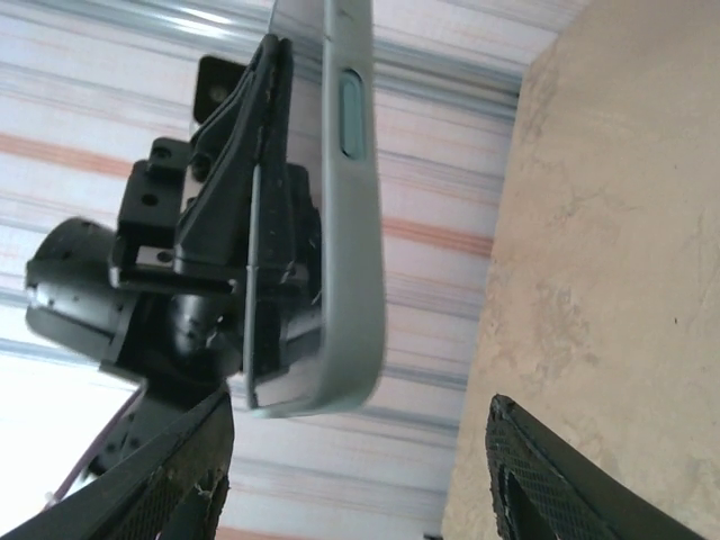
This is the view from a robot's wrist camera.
[request] Estimate how far point <272, 503> lies from the case located at <351, 225> in the physical scene. Round it. Answer in a sentence.
[reply] Taking depth into account, the case located at <351, 225> and point <272, 503> are 73 centimetres apart.
[request] what is the distance from camera to point <525, 353> minus the distance to the case located at <351, 225>
Round it. Answer in a sentence.
[reply] Point <525, 353> sits deeper in the scene than the case located at <351, 225>, by 42 centimetres.
[request] quick check: point <554, 307> or point <272, 503> closer to cam? Answer in a sentence.
[reply] The nearer to the camera, of point <554, 307> and point <272, 503>, is point <554, 307>.
[request] For this image, is point <173, 18> less than 100 centimetres away from the camera? (Y/N)
[reply] Y.
[request] Estimate the distance from the camera to point <649, 321>. Round it. Answer in a sentence.
[reply] In camera coordinates, point <649, 321> has a depth of 33 centimetres.
[request] quick q: point <141, 254> farther from cam than point <495, 255>? (Y/N)
[reply] N.
